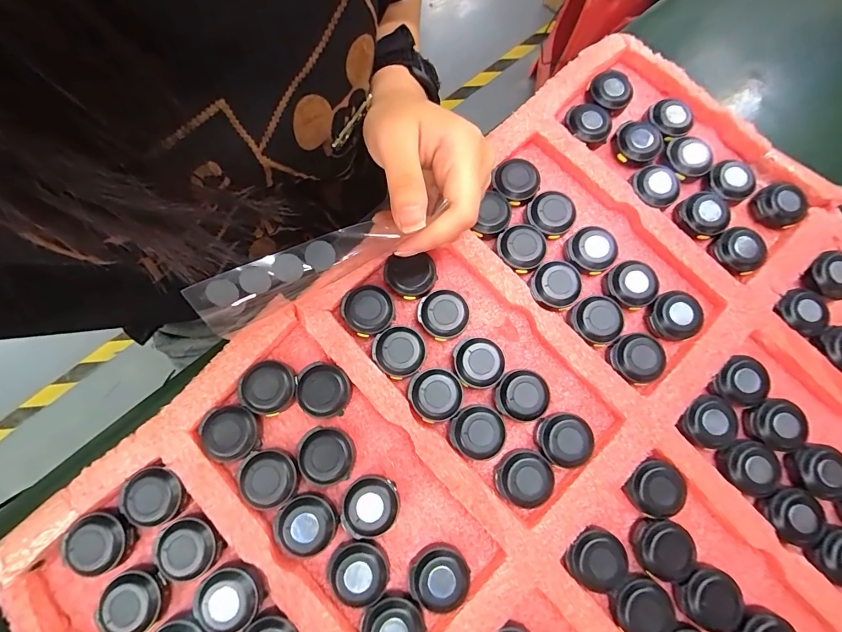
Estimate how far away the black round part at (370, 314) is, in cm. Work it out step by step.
Edge pixels: (340, 310), (394, 310)
Actual span ≈ 3.1 cm
Apparent span = 394 − 340 = 54 px
Focal length ≈ 400 px
Distance = focal length × actual span / apparent span = 400 × 3.1 / 54 = 23.0 cm
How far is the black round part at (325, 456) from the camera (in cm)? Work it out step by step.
Edge pixels: (297, 457), (355, 457)
Actual span ≈ 3.1 cm
Apparent span = 355 − 297 = 58 px
Distance = focal length × actual span / apparent span = 400 × 3.1 / 58 = 21.4 cm
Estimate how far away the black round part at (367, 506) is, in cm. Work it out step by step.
Edge pixels: (371, 475), (371, 537)
Actual span ≈ 3.3 cm
Apparent span = 537 − 475 = 62 px
Distance = focal length × actual span / apparent span = 400 × 3.3 / 62 = 21.3 cm
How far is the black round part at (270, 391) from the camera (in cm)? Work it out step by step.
Edge pixels: (237, 387), (295, 387)
Actual span ≈ 3.2 cm
Apparent span = 295 − 237 = 58 px
Distance = focal length × actual span / apparent span = 400 × 3.2 / 58 = 22.1 cm
